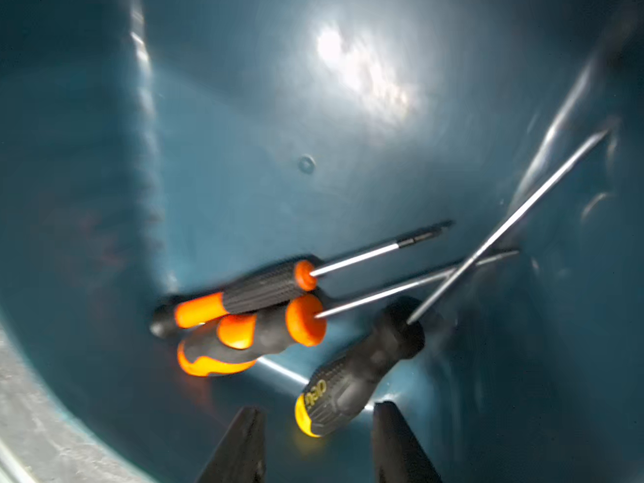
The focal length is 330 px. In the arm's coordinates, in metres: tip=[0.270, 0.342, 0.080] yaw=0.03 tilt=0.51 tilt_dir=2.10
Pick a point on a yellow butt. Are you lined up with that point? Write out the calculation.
Yellow butt: pixel (303, 417)
Going straight down, the gripper lands at: (340, 380)
Offset right in the picture ~ -0.019 m
Offset up in the picture ~ -0.020 m
Picture right, in the arm's axes = (cos(yaw), sin(yaw)) = (cos(0.03), sin(0.03)) = (1.000, 0.030)
Picture up, in the arm's axes = (-sin(yaw), cos(yaw)) = (-0.030, 1.000)
Move = offset right * picture right + offset up * picture up = -0.019 * (1.000, 0.030) + (-0.020) * (-0.030, 1.000) = (-0.018, -0.021) m
Target = tip + move = (0.270, 0.342) + (-0.018, -0.021) = (0.252, 0.321) m
Length of the move = sqrt((-0.018)**2 + (-0.021)**2) = 0.028 m
Lined up (within 0.02 m)? 0.028 >= 0.02, so no
